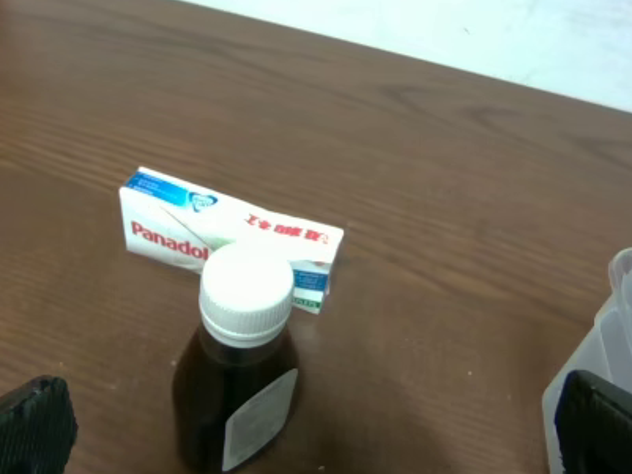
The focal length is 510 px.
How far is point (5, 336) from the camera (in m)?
0.260
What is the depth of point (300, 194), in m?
0.378
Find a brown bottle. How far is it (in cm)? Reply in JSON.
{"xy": [238, 369], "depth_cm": 17.1}
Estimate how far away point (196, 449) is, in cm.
20.9
